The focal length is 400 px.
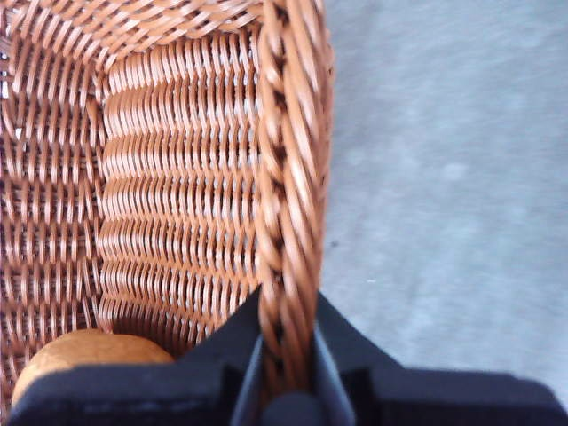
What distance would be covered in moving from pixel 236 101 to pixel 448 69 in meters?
0.13

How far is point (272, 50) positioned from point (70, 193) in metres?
0.19

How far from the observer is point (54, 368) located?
0.17 metres

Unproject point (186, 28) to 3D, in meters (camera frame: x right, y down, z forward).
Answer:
(-0.050, -0.088, 0.193)

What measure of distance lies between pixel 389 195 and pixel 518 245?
0.243 feet

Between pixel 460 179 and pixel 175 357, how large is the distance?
0.18 metres

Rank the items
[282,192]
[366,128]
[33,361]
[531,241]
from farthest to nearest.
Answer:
[366,128]
[531,241]
[33,361]
[282,192]

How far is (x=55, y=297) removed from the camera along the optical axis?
0.23 metres

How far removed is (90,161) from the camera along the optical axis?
0.24 meters

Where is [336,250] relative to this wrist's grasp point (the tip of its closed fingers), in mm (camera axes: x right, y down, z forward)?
(30, -1, 125)

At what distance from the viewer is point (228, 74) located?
0.620 feet

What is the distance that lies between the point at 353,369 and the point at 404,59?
0.22 m

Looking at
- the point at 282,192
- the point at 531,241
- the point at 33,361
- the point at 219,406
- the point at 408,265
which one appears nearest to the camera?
the point at 219,406

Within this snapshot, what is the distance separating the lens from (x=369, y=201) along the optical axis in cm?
25.2

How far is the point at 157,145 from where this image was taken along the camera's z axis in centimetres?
21.2

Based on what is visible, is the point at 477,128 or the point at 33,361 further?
the point at 477,128

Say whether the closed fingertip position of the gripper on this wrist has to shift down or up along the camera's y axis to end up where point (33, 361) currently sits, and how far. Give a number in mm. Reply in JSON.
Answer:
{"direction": "down", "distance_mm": 41}

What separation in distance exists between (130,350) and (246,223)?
0.08m

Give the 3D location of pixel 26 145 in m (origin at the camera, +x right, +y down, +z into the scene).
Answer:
(-0.146, -0.037, 0.221)

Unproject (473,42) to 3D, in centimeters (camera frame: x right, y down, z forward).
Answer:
(10.5, -9.8, 23.2)

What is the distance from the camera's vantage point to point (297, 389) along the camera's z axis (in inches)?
3.68

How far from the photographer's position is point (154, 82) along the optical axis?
0.21 m

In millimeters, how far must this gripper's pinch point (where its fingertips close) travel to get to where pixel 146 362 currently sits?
88

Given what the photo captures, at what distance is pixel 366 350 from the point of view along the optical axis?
0.09 meters

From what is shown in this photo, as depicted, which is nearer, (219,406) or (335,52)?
(219,406)

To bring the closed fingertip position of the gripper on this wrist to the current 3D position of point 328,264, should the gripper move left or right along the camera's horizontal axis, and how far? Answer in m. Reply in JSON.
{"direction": "right", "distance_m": 0.025}

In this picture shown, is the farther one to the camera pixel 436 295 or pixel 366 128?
pixel 366 128
